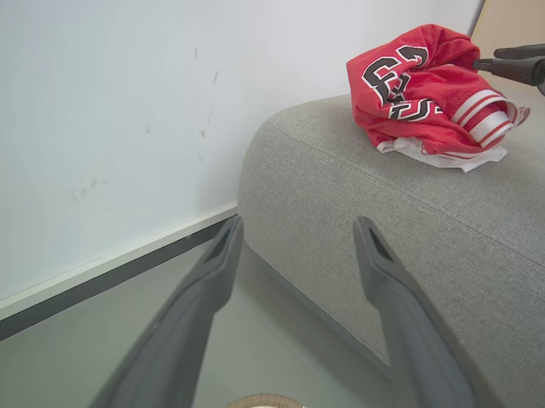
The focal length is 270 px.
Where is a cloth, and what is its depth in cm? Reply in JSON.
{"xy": [423, 98], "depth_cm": 28.4}
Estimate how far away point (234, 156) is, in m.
0.56
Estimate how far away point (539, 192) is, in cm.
28.2
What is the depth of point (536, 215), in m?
0.26
